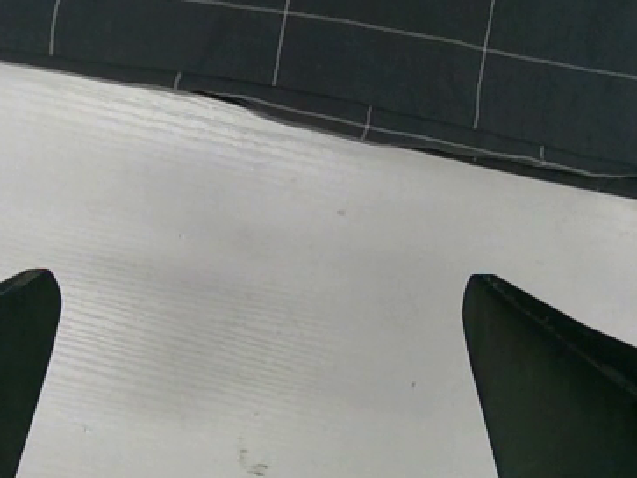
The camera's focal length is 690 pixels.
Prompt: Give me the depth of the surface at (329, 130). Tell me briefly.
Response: The z-distance from the camera to the surface at (329, 130) is 31.5 centimetres.

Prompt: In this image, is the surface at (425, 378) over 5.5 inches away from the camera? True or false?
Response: true

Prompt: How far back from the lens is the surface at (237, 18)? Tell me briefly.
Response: Along the camera's viewing axis, the surface at (237, 18) is 29.2 centimetres out.

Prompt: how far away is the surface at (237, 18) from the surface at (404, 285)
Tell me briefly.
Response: Straight-line distance, the surface at (404, 285) to the surface at (237, 18): 14.6 centimetres.

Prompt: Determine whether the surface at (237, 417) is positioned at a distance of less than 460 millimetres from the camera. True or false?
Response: true

